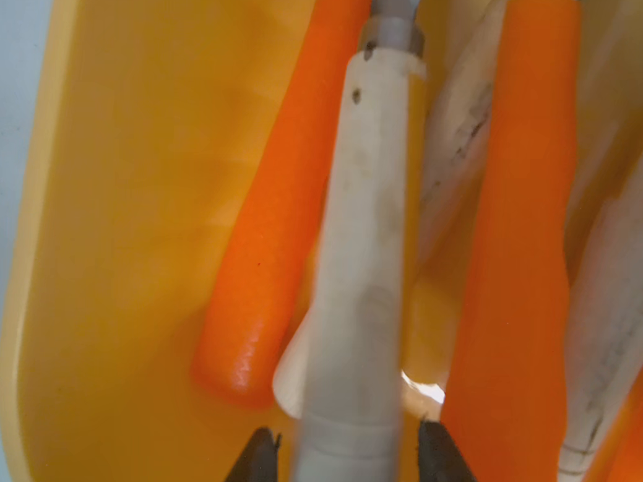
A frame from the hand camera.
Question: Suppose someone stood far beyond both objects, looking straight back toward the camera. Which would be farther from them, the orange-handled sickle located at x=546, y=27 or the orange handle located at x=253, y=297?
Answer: The orange-handled sickle.

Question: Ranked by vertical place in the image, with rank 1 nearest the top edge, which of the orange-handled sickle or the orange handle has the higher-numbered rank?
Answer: The orange handle.

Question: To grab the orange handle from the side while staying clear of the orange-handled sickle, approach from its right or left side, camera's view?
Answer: Left.

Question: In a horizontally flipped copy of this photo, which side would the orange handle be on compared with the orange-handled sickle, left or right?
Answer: Right.

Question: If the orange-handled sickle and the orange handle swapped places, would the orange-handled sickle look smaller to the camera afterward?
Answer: Yes.

